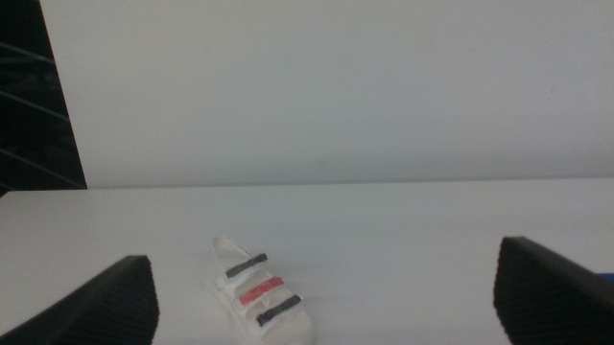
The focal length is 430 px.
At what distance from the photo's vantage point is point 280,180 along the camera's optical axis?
673 mm

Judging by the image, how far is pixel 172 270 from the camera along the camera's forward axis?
43.7 cm

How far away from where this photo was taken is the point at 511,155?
2.214ft

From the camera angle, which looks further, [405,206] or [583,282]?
[405,206]

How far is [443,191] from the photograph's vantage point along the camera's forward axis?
59.9cm

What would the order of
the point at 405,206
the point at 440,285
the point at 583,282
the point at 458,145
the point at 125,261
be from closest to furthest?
the point at 583,282, the point at 125,261, the point at 440,285, the point at 405,206, the point at 458,145

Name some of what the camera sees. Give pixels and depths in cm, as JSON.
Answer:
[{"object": "shoe", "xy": [259, 297], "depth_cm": 33.3}]

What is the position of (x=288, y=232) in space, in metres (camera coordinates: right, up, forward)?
(-0.027, -0.067, 0.499)

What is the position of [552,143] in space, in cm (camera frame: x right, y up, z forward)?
(36.7, 4.8, 66.7)

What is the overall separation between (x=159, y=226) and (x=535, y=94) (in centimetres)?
54.6

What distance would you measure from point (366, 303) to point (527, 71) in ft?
1.396

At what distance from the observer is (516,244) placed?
109 mm

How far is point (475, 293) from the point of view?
0.409 m

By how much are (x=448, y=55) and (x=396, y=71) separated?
73mm

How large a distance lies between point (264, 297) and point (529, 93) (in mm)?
505

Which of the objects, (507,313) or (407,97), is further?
(407,97)

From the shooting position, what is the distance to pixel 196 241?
1.587ft

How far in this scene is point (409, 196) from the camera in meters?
0.578
